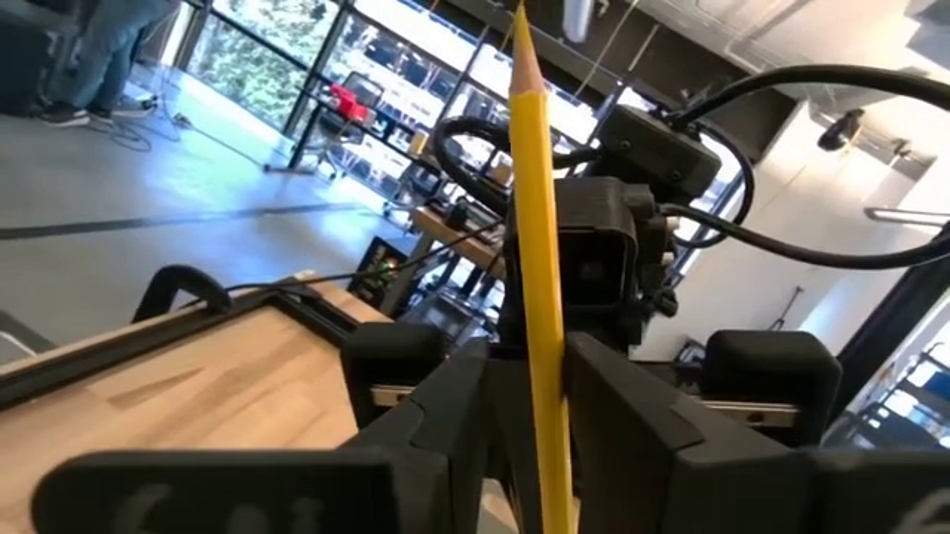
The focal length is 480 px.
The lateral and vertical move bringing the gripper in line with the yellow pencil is 0 centimetres right and 3 centimetres up.
